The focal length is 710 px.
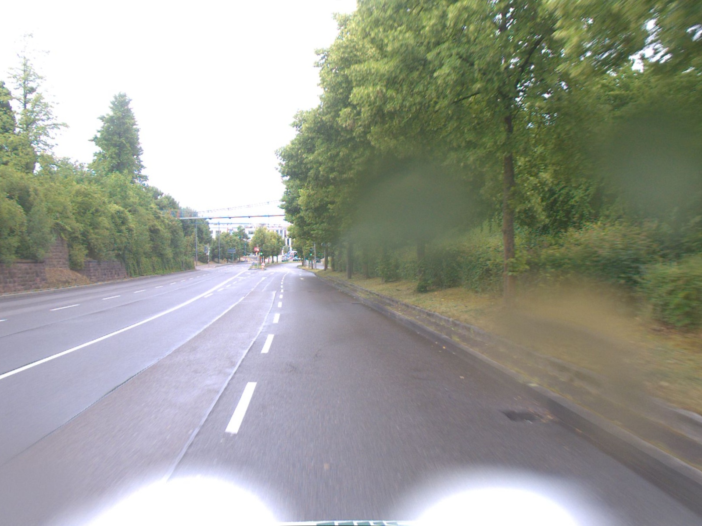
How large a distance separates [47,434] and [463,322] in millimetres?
9245

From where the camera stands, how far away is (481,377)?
963cm

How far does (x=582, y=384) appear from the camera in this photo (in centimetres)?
797

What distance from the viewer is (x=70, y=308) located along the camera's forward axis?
22.0 metres

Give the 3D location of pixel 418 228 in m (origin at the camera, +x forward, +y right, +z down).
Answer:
(22.29, 2.13, -1.05)

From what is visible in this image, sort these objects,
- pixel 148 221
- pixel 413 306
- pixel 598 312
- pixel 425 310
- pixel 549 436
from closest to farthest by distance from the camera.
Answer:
1. pixel 549 436
2. pixel 598 312
3. pixel 425 310
4. pixel 413 306
5. pixel 148 221

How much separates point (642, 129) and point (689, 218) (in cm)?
274

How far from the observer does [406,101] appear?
43.5 feet

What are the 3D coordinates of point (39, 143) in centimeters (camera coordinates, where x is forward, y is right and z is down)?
(3572, -1589, -580)

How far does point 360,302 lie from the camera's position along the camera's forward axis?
2702 cm

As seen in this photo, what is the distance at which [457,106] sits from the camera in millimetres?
15667

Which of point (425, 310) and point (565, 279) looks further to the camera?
point (425, 310)

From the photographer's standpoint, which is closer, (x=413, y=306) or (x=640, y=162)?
(x=640, y=162)

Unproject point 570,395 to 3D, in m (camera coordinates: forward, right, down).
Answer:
(7.58, 2.33, 1.34)

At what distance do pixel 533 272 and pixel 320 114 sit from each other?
9.99 meters

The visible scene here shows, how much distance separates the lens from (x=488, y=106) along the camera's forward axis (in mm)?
13407

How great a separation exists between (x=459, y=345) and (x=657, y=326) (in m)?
3.34

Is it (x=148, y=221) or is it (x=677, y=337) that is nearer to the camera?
(x=677, y=337)

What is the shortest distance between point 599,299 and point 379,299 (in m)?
14.1

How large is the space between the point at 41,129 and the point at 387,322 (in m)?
25.1

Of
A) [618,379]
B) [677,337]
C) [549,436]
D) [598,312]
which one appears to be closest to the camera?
[549,436]

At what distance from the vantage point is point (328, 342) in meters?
13.5

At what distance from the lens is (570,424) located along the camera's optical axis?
7.01 metres
